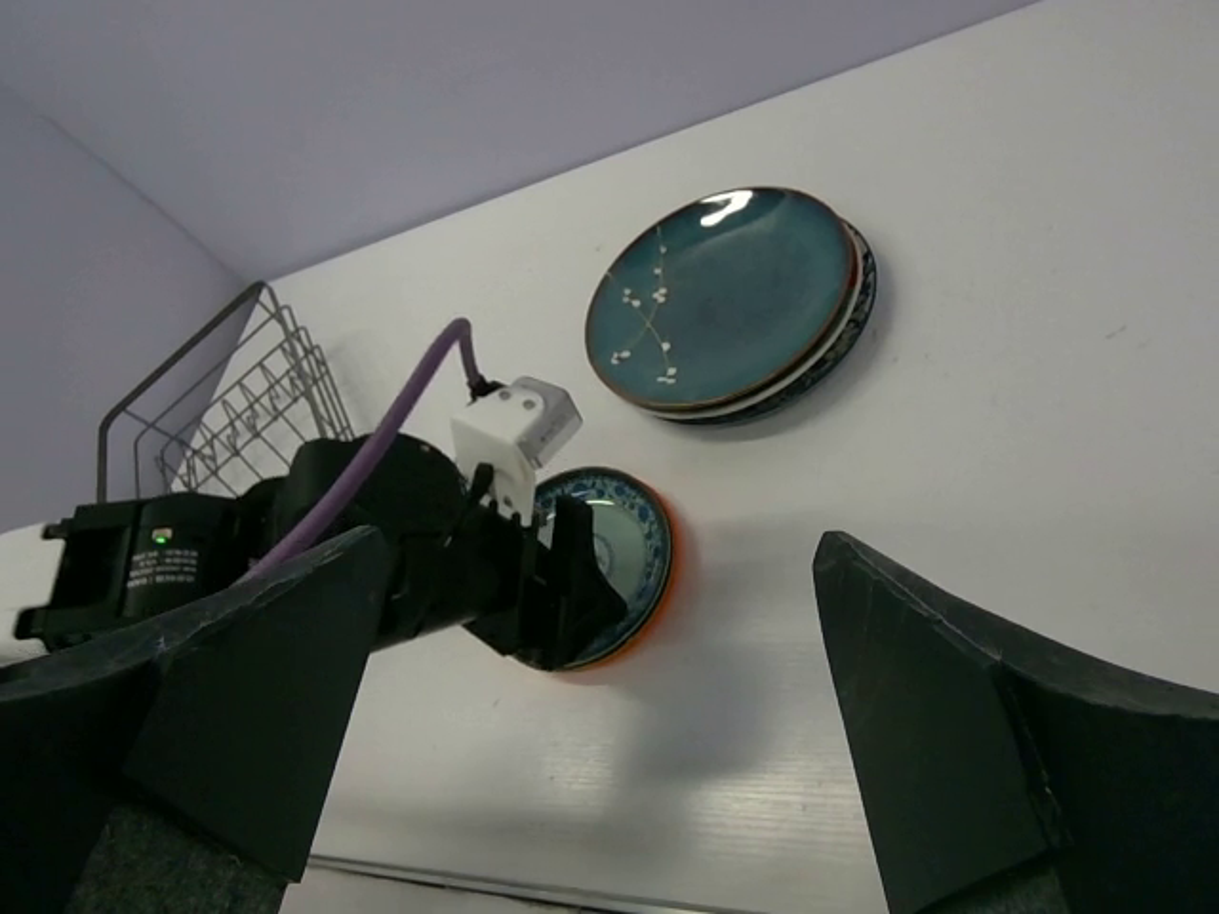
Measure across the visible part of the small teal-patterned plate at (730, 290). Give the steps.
Actual size ≈ 21.3 cm
Edges: (598, 376), (842, 223)
Size in pixels = √((842 - 598)² + (376 - 223)²) = 288 px
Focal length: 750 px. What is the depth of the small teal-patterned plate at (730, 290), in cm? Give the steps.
Distance from the camera = focal length · actual size / size in pixels = 750 · 21.3 / 288 = 55.5 cm
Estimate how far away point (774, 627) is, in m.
0.465
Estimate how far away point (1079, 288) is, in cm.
48.5
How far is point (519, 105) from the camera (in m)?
0.795
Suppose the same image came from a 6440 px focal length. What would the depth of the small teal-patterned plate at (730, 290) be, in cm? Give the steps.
Distance from the camera = focal length · actual size / size in pixels = 6440 · 21.3 / 288 = 476.3 cm
